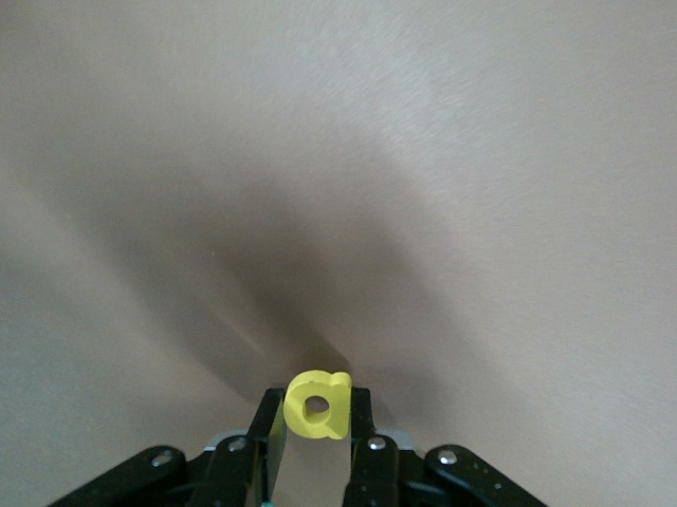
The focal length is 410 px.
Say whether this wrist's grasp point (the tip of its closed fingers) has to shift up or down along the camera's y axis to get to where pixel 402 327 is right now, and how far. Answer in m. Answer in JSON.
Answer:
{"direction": "up", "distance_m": 0.035}

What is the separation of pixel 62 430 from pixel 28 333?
0.148 ft

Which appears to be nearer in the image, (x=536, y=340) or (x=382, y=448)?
(x=382, y=448)

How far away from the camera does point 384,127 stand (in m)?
0.144

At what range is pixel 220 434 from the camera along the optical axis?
0.547 feet

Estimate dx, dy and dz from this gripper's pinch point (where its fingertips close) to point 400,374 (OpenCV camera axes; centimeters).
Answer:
(3.4, -1.5, 0.2)

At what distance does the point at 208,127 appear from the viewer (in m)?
0.145

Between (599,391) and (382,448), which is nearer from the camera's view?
(382,448)

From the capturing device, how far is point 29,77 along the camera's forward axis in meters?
0.141

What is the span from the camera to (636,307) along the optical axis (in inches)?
6.26

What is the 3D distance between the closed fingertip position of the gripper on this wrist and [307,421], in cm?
1.6

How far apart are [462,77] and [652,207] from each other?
86mm

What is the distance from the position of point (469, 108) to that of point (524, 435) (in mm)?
135

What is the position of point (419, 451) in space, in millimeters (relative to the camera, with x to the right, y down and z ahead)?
(32, 81, 170)

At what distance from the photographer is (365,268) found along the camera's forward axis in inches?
6.14

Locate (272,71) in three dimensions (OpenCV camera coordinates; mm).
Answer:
(-24, -64, 140)

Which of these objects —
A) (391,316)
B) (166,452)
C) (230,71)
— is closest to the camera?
(166,452)

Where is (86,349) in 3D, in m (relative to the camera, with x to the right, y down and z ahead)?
(-0.103, 0.037, 0.164)

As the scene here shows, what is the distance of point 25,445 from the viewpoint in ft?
0.573

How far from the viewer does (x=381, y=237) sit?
15.3 cm

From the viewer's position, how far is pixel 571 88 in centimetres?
14.1

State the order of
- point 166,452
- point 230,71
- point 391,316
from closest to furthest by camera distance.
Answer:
point 166,452
point 230,71
point 391,316

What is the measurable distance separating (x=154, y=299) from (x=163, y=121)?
67 mm

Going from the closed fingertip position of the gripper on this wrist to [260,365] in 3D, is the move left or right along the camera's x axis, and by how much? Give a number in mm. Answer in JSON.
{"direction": "left", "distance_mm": 22}

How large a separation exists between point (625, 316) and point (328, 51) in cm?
15.1

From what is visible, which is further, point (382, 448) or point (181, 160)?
point (181, 160)

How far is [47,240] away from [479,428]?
18.8 centimetres
